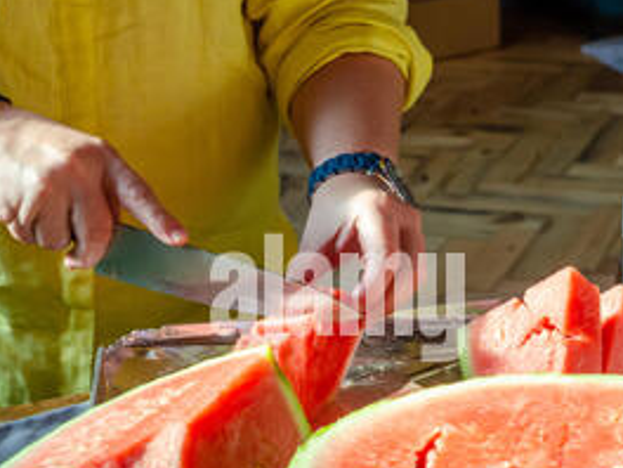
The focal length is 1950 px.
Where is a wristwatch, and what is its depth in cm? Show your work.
Location: (362, 169)
Edge pixels: (315, 169), (407, 185)
Size in pixels = √((407 - 315)² + (185 - 169)²) = 93 px
Actual size ≈ 6.9 cm
Depth = focal length × actual size / size in pixels = 1950 × 6.9 / 93 = 144.7 cm
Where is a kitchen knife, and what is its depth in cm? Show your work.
Location: (204, 275)
Edge pixels: (107, 254), (350, 313)
Size in pixels = √((350 - 107)² + (313 - 254)²) = 250 px
Actual size ≈ 16.8 cm
Depth = focal length × actual size / size in pixels = 1950 × 16.8 / 250 = 131.0 cm
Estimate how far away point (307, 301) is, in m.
1.306
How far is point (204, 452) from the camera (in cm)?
110.9
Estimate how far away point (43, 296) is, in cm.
149.7
